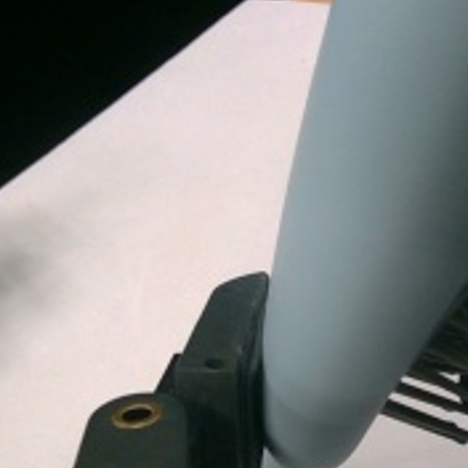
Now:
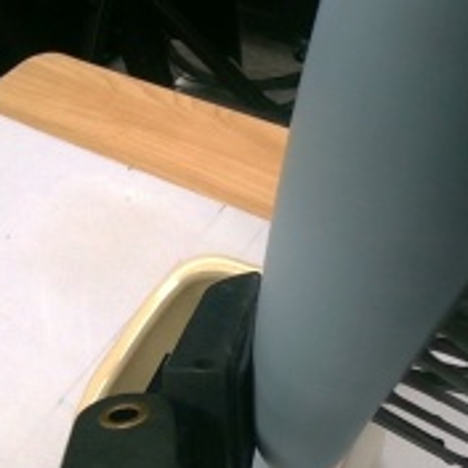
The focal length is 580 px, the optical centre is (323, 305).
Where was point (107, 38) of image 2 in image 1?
hidden
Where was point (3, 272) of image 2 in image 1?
[301, 78]
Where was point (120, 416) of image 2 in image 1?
on the gripper
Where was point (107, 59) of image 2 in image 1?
hidden
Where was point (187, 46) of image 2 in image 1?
hidden
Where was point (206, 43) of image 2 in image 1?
hidden
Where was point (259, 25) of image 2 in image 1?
out of view
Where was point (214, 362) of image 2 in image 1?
on the gripper
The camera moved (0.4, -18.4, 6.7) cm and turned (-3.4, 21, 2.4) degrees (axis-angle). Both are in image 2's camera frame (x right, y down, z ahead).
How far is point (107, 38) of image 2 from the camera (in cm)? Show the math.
Same point in image 1: hidden, so can't triangulate
Estimated depth ≈ 132.4 cm
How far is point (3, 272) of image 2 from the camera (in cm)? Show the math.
Same point in image 1: (301, 78)
Lens distortion: small
With the camera's turn undone = (301, 78) rotated by (3.4, -21, -2.4) degrees = (59, 20)
Shift in y = 20 − 272 = -252 px
Pixels from centre = 20 − 305 = -285 px
Depth = (focal length × move down − pixels from centre × move ahead) / shift = (580 × (-18.4) − (-285) × 6.7) / (-252) = (-10672 − (-1909.5)) / (-252) = -8762.5 / (-252) = 34.8 cm
